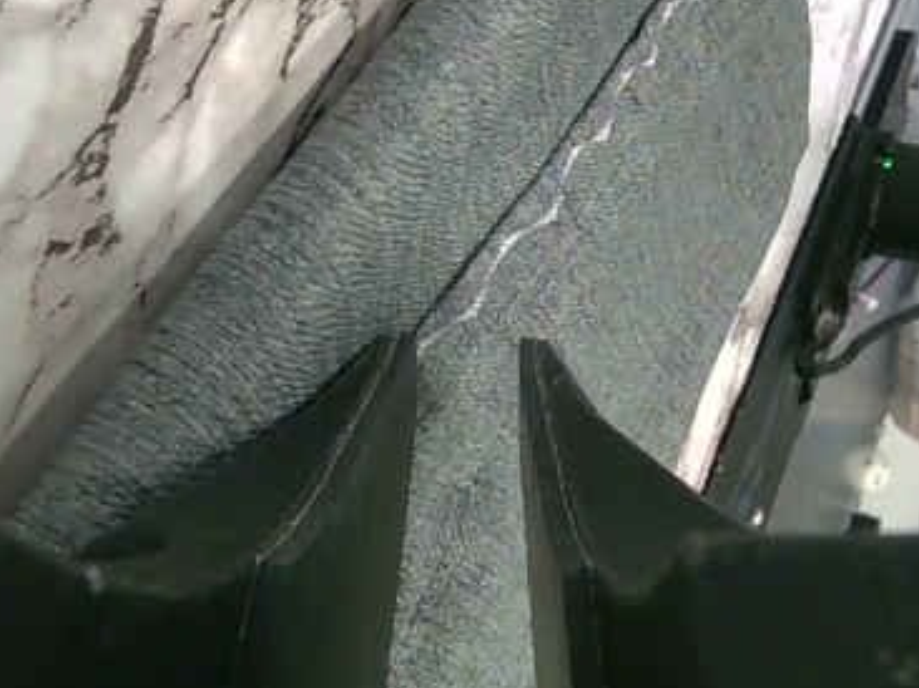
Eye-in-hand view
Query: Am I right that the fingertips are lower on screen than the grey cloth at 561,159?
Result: yes
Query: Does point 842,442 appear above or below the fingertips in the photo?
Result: below
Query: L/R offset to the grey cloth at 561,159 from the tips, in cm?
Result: right by 1.7 centimetres
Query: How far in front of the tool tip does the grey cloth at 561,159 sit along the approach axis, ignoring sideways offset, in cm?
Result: ~4.4 centimetres
